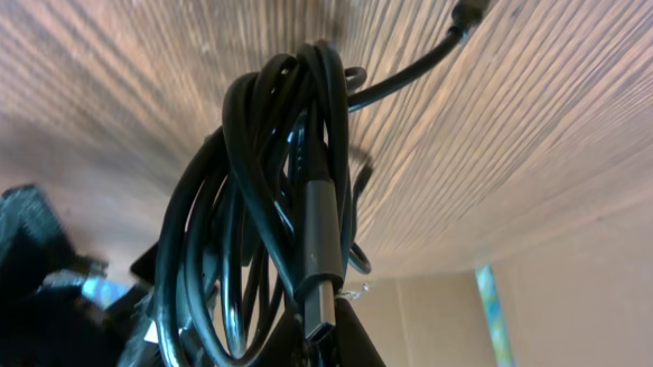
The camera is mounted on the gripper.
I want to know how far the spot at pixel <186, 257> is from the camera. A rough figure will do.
Roughly 0.10 m
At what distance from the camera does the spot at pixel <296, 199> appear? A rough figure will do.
Roughly 0.09 m
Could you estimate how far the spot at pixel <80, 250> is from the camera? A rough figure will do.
Roughly 0.45 m
